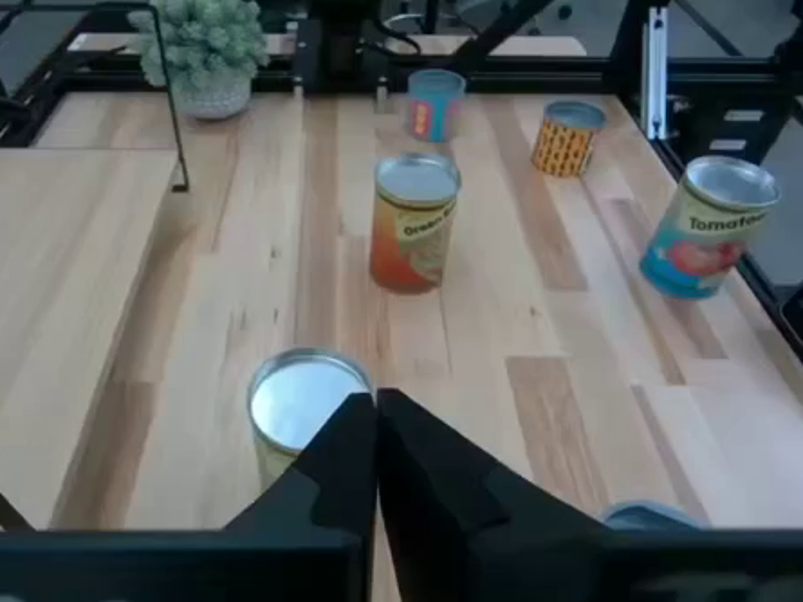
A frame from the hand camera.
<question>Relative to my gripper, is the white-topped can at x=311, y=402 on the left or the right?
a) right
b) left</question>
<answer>b) left</answer>
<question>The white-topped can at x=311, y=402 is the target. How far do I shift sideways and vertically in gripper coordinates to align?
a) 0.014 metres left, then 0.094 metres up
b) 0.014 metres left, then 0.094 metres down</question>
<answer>b) 0.014 metres left, then 0.094 metres down</answer>
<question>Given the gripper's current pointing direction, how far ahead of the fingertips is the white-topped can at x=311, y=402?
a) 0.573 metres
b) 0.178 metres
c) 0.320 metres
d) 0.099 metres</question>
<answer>b) 0.178 metres</answer>
